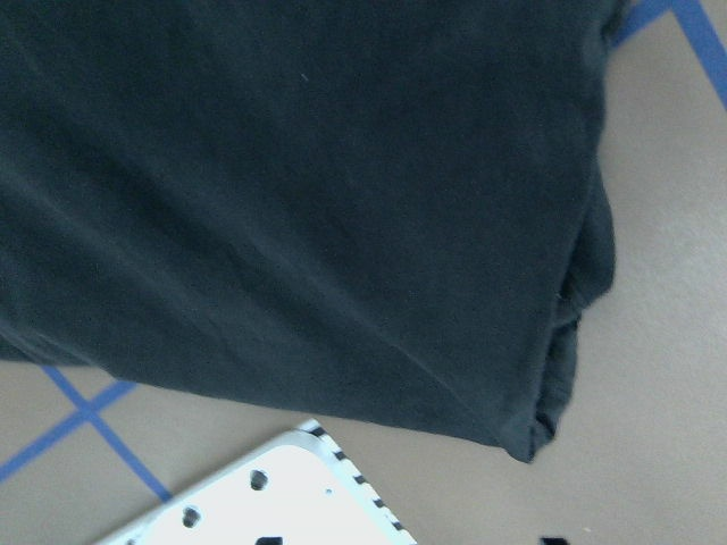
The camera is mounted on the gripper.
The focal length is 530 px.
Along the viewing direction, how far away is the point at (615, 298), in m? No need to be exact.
0.25 m

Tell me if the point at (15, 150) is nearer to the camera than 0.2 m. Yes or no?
no

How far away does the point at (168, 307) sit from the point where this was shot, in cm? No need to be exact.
28 cm

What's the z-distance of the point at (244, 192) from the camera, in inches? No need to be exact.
9 in

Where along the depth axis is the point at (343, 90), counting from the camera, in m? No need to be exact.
0.22 m

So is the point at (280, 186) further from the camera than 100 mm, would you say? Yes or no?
yes

